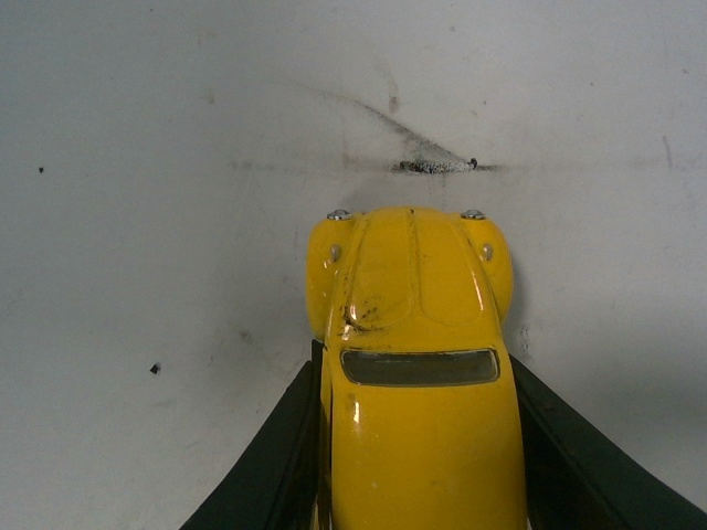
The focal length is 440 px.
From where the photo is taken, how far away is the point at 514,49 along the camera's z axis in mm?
134

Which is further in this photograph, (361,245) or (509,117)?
(509,117)

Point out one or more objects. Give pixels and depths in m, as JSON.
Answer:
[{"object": "yellow beetle toy", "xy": [415, 366], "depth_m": 0.083}]

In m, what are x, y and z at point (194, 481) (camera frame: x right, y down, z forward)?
(-0.039, 0.052, 0.108)

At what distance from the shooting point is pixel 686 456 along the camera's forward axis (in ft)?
0.379

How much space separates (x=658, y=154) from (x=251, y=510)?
0.143 m

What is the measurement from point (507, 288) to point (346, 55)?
0.083 meters

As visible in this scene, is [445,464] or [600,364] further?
[600,364]

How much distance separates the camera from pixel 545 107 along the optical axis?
5.15 inches

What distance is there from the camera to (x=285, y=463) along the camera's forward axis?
0.069 m

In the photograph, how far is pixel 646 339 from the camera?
12.0cm

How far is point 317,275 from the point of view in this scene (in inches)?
3.79

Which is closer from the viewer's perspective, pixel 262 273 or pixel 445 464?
pixel 445 464

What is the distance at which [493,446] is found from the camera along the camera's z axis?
0.250 ft

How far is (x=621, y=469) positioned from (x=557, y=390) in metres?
0.053

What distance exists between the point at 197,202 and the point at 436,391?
80 millimetres

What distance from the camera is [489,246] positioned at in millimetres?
100

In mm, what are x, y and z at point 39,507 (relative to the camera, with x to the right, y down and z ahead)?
(-75, 57, 105)
